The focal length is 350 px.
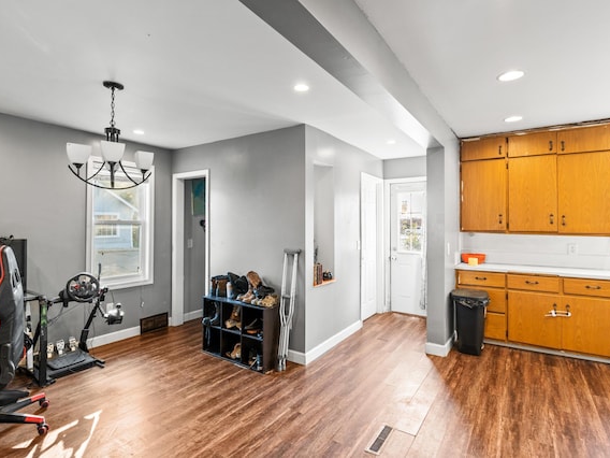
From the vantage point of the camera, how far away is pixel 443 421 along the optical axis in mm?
2589

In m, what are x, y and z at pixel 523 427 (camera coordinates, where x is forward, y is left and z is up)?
(2.53, -1.58, -1.43)

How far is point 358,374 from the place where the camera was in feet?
11.3

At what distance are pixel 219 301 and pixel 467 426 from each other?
261 centimetres

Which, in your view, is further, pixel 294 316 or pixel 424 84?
pixel 294 316

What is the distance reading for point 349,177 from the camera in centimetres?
474

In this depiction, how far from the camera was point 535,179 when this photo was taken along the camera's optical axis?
416 cm

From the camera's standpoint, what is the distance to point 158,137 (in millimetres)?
4325

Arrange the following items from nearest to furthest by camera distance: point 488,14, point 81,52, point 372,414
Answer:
point 488,14, point 81,52, point 372,414

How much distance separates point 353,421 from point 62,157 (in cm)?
406

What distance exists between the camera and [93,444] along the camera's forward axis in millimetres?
2292

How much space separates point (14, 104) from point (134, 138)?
1.32 m

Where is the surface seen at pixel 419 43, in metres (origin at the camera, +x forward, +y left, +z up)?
(2.14, -0.70, 1.14)

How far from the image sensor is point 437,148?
3.95 meters

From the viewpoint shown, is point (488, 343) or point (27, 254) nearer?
point (27, 254)

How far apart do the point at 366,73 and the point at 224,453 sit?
2.47m

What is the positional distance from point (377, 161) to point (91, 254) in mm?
4261

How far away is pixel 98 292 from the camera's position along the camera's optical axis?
3.47 metres

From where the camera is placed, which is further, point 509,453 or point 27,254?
point 27,254

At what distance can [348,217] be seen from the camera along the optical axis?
185 inches

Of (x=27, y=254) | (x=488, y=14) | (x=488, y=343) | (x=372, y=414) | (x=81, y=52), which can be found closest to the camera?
(x=488, y=14)

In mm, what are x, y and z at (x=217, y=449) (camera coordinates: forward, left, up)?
(2253, 574, -1445)

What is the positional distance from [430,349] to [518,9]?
336cm
